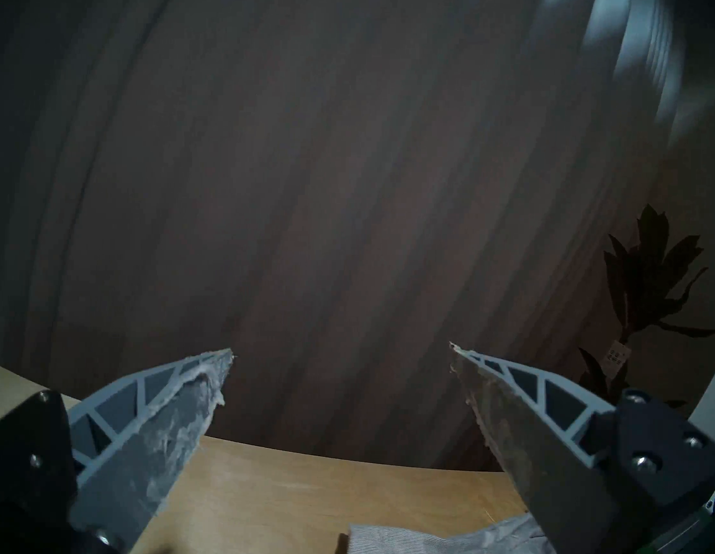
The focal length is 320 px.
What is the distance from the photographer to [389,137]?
74.6 centimetres

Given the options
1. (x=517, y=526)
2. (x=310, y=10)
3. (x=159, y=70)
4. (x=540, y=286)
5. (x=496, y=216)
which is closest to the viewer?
(x=517, y=526)

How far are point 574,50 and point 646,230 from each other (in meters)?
0.644

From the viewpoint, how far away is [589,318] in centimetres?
122.2

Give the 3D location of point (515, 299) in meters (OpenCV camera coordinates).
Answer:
(0.560, 0.080, 1.087)

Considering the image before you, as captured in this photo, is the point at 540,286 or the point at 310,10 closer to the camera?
the point at 310,10

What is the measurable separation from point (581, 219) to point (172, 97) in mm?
1310

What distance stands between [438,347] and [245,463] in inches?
32.51

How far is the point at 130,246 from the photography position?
2.142 ft

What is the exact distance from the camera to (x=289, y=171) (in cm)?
70.2

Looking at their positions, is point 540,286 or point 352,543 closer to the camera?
point 352,543

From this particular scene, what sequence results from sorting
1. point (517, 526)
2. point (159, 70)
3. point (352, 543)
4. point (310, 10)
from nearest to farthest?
point (352, 543) < point (517, 526) < point (159, 70) < point (310, 10)

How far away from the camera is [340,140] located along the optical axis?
713 mm

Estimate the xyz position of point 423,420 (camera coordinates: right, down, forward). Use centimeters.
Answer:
(24.6, 53.6, 114.8)

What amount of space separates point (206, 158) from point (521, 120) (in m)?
0.857

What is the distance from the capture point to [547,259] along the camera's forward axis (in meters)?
1.074

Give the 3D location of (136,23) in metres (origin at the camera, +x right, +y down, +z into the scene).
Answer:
(-0.454, -0.521, 0.499)

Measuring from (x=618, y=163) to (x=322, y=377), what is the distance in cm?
134.1

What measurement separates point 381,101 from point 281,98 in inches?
9.27

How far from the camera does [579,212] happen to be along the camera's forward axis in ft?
3.462

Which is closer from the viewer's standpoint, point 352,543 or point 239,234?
point 352,543

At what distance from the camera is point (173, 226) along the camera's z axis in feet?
2.195

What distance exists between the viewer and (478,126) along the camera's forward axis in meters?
0.811
